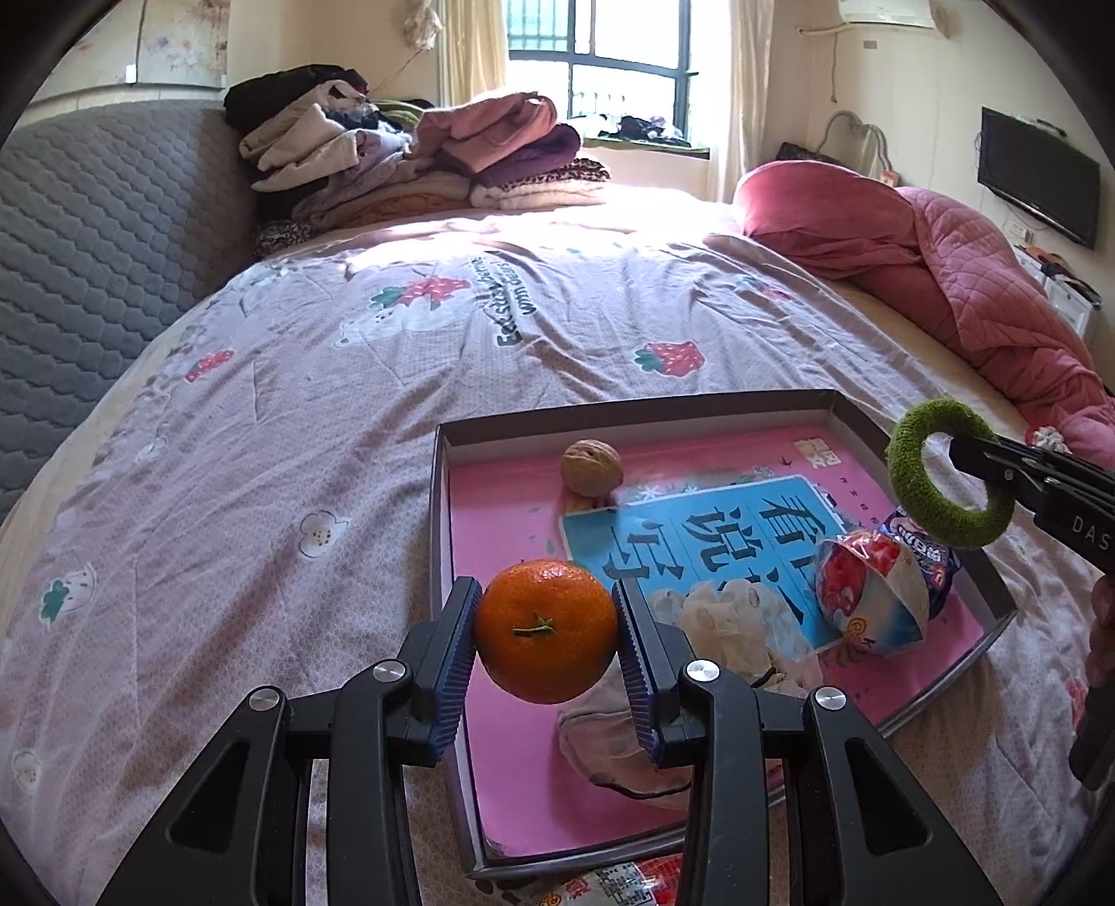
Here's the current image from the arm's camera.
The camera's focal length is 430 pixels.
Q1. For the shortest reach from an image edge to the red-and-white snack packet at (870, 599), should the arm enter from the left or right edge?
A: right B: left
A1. A

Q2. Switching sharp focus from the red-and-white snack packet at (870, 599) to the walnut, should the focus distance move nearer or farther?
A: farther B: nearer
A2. A

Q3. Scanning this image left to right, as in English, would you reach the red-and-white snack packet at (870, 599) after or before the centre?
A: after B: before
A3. A

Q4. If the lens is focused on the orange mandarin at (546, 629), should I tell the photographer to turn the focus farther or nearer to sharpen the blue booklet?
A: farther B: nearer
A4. A

